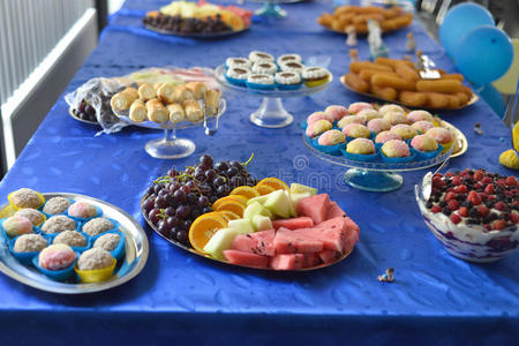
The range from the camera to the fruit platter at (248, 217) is five feet.
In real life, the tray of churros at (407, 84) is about one foot long.
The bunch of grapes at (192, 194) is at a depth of five feet.
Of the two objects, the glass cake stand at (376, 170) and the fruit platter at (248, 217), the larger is the fruit platter.
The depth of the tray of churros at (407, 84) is seven feet.
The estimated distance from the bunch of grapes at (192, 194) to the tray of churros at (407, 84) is three feet.
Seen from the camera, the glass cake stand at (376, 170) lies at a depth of five feet.
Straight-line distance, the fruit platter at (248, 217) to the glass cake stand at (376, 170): one foot.
